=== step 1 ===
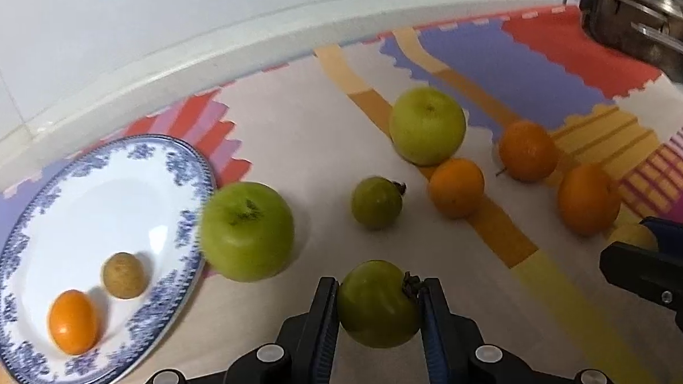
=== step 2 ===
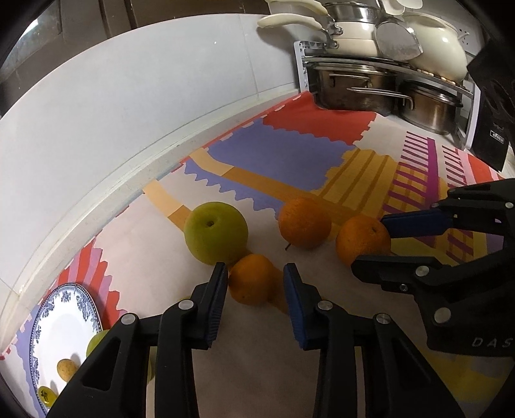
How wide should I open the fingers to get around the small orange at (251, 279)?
~31 millimetres.

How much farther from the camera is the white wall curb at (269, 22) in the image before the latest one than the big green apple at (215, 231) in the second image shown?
161 millimetres.

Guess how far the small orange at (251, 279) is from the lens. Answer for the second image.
~116 millimetres.

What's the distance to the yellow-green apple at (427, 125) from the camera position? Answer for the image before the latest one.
~200 millimetres.

